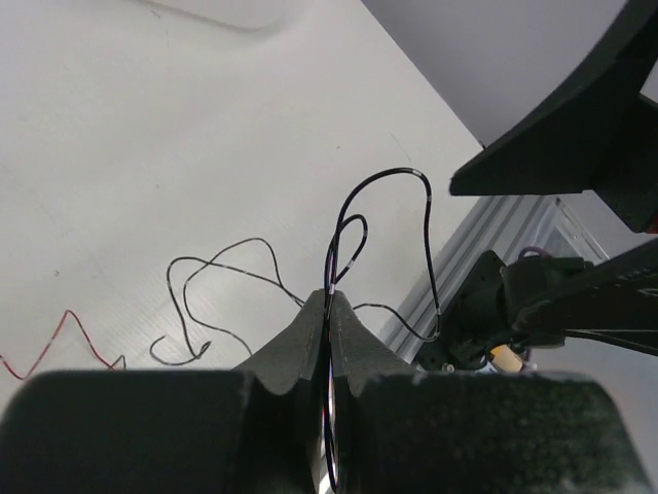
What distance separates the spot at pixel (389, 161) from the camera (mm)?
roughly 509mm

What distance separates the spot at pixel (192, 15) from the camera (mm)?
roughly 441mm

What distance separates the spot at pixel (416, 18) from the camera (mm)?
roughly 619mm

